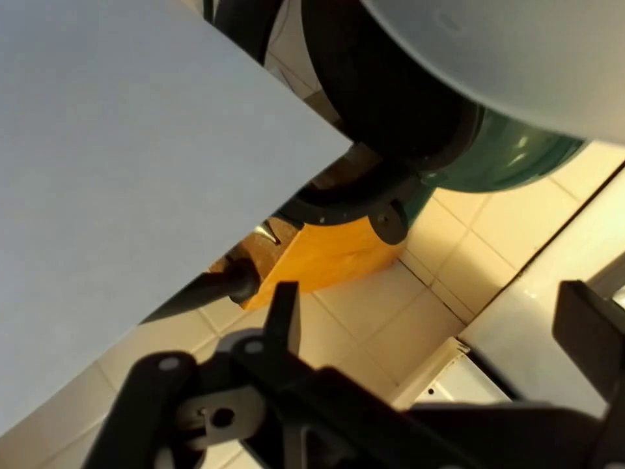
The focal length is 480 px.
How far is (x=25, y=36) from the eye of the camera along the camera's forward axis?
0.719ft

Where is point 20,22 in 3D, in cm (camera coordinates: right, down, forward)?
(-13.1, -9.5, 22.4)

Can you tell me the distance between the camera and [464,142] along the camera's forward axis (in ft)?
0.802

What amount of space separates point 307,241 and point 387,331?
261 millimetres

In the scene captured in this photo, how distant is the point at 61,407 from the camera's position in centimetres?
50.2

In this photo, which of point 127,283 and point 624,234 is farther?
point 624,234

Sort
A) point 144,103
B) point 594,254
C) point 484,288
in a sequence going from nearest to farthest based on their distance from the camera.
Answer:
point 144,103 < point 594,254 < point 484,288

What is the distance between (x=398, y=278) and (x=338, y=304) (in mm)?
82

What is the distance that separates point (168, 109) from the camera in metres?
0.192

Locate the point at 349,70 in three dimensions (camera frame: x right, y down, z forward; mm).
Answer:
(22, -99, 288)

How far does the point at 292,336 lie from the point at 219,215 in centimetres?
5.8

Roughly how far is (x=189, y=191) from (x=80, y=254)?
0.042 meters

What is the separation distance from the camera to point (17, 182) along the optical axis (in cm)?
18.3

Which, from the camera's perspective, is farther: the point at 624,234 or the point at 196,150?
the point at 624,234

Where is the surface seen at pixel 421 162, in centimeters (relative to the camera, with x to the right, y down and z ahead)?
(6.5, -4.3, 28.2)

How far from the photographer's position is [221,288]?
1.083ft

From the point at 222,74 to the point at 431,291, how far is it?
44.2 cm

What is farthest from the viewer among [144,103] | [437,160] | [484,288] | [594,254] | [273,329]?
[484,288]

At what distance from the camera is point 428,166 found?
0.280 meters

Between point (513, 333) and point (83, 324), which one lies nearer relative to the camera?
point (83, 324)

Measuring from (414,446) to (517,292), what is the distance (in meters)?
0.403

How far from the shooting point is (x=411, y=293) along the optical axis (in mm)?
582

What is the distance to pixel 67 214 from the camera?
0.175m
